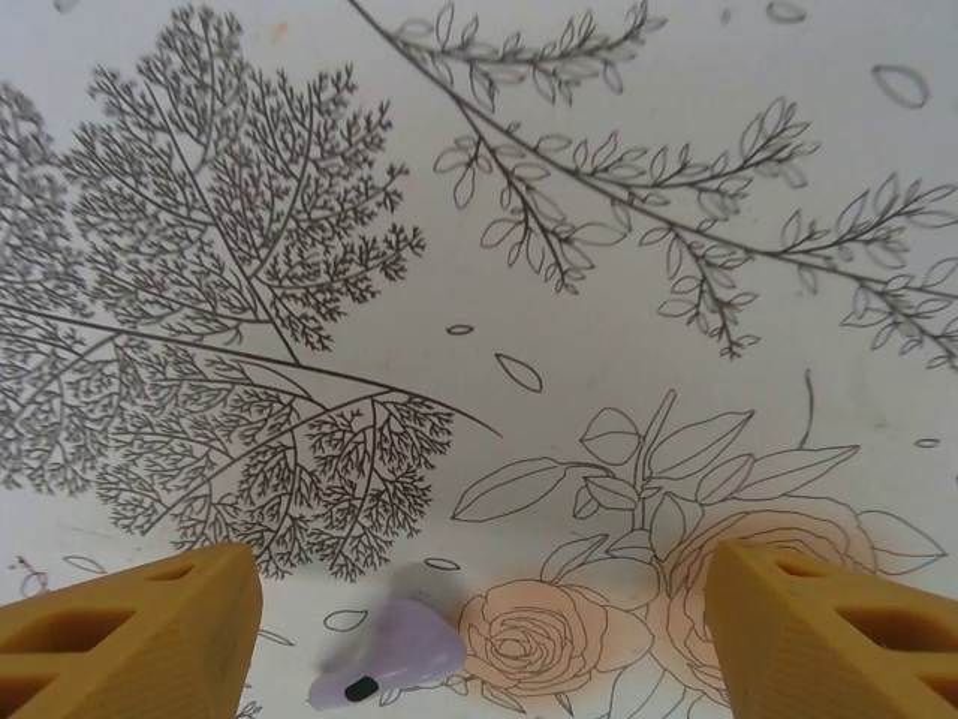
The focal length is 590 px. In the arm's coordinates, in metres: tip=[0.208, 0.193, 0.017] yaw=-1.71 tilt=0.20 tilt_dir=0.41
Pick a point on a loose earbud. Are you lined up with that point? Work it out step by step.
Loose earbud: pixel (391, 668)
Spot straight below the gripper: (488, 546)
Gap right in the image ≈ -0.015 m
Gap up in the image ≈ -0.017 m
Image right, in the arm's axes = (cos(yaw), sin(yaw)) = (cos(-1.71), sin(-1.71)) = (-0.139, -0.990)
Image up, in the arm's axes = (-sin(yaw), cos(yaw)) = (0.990, -0.139)
Move = gap right × image right + gap up × image up = -0.015 × (-0.139, -0.990) + (-0.017) × (0.990, -0.139) = (-0.015, 0.017) m
Goal = tip + move = (0.208, 0.193) + (-0.015, 0.017) = (0.193, 0.210) m
Length of the move = √((-0.015)² + 0.017²) = 0.023 m
Lined up (within 0.02 m)? 0.023 ≥ 0.02, so no
